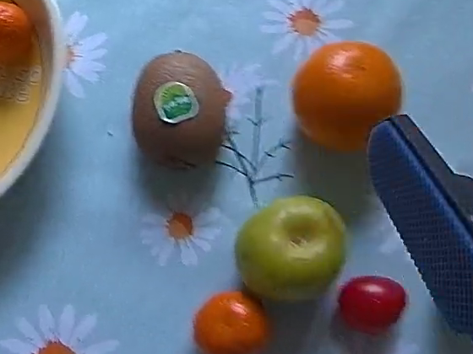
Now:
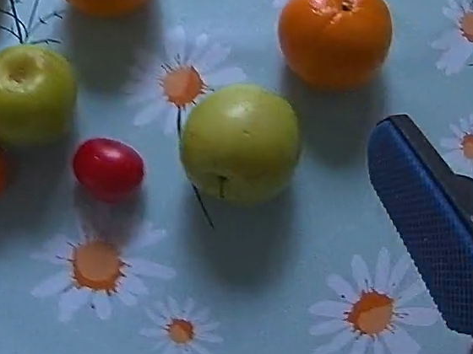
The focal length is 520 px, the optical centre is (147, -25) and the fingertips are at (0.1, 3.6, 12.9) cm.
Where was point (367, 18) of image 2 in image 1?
out of view
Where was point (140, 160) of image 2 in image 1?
[403, 291]
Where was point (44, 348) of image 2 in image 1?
out of view
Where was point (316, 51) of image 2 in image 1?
out of view
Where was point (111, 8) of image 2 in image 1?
[356, 143]
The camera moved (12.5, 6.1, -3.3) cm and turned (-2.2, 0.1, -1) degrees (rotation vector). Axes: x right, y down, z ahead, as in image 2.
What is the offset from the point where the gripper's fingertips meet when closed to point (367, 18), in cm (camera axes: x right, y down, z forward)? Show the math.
Match in image 1: out of view, so can't triangulate
Depth ≈ 22.8 cm
Right of the camera ≈ 10.4 cm
Down from the camera ≈ 2.0 cm
From the fingertips = (right, down, depth) - fingertips = (10.4, 2.0, 22.8) - (0.1, 3.6, 12.9) = (10.3, -1.6, 9.9) cm
Would closing now pinch that exact spot? no
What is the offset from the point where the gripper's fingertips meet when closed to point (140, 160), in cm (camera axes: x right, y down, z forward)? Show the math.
Match in image 1: (403, 291)
Lens distortion: too large to triangulate
Depth ≈ 23.1 cm
Right of the camera ≈ -0.3 cm
Down from the camera ≈ 8.6 cm
From the fingertips = (right, down, depth) - fingertips = (-0.3, 8.6, 23.1) - (0.1, 3.6, 12.9) = (-0.4, 5.0, 10.2) cm
Would closing now pinch that exact spot? no
